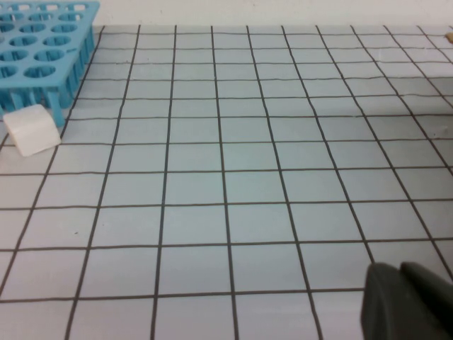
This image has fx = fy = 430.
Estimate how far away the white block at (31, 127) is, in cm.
36.3
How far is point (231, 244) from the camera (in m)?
0.308
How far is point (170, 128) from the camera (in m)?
0.411
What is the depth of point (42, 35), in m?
0.433
